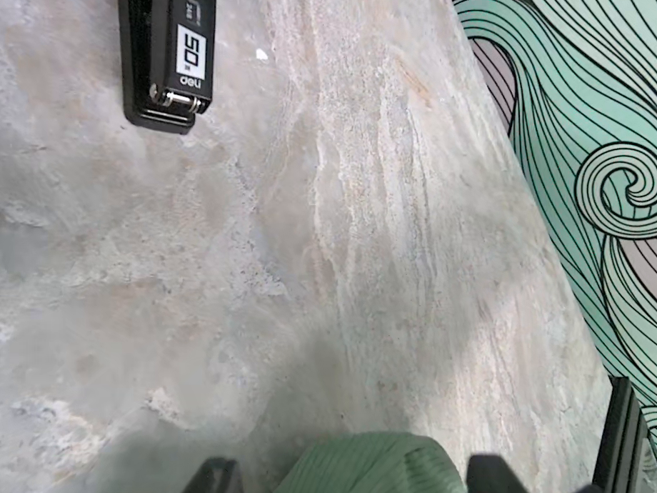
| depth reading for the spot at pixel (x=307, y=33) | 13.0 inches |
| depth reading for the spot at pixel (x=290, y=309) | 10.6 inches |
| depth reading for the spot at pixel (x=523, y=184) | 20.9 inches |
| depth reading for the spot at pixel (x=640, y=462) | 22.7 inches |
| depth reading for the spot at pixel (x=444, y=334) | 14.3 inches |
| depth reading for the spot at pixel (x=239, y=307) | 9.8 inches |
